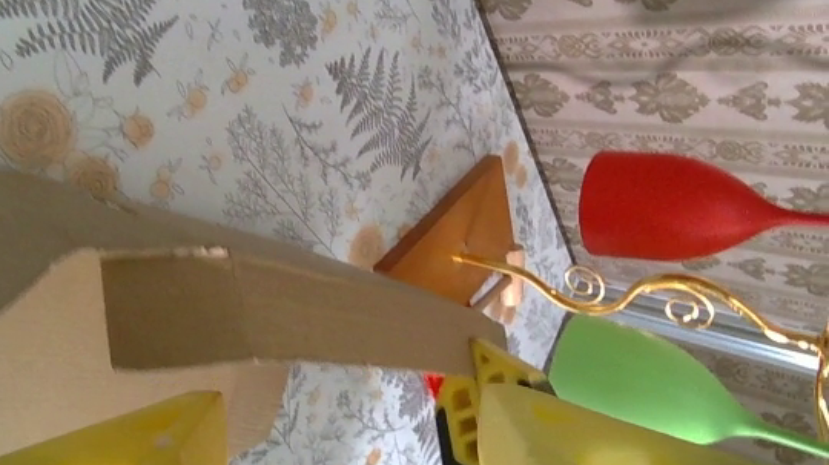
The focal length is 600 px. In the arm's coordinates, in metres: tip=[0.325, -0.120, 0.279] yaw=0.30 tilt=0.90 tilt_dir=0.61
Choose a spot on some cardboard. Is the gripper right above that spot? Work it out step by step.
Cardboard: pixel (52, 310)
Where the gripper would land: (46, 276)
Offset right in the picture ≈ 0.061 m
Offset up in the picture ≈ -0.068 m
Picture right, in the arm's axes = (cos(yaw), sin(yaw)) = (cos(0.30), sin(0.30)) = (0.955, 0.296)
Picture up, in the arm's axes = (-sin(yaw), cos(yaw)) = (-0.296, 0.955)
Move = offset right * picture right + offset up * picture up = 0.061 * (0.955, 0.296) + (-0.068) * (-0.296, 0.955) = (0.078, -0.047) m
New position = tip + move = (0.325, -0.120) + (0.078, -0.047) = (0.403, -0.167) m
Distance to move = sqrt(0.078^2 + (-0.047)^2) = 0.091 m
Lined up (within 0.02 m)? 0.091 >= 0.02, so no
